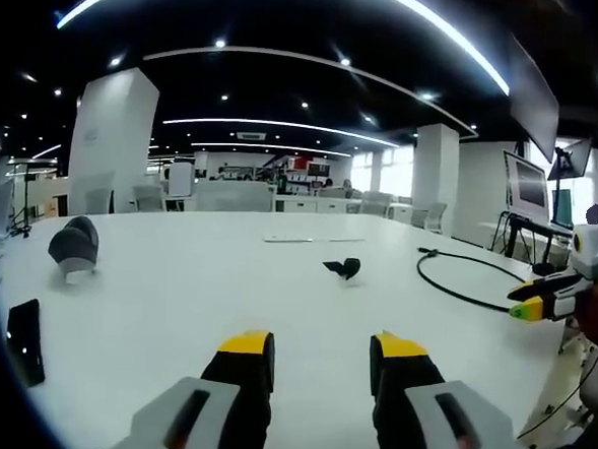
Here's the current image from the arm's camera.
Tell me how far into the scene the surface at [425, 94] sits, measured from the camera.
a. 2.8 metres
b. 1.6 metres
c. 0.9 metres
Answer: a
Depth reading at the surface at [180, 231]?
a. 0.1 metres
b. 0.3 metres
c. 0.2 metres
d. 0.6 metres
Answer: d
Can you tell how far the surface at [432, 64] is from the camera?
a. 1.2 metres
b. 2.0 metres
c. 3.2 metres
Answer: b
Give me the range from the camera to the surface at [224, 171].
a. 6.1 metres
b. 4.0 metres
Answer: a
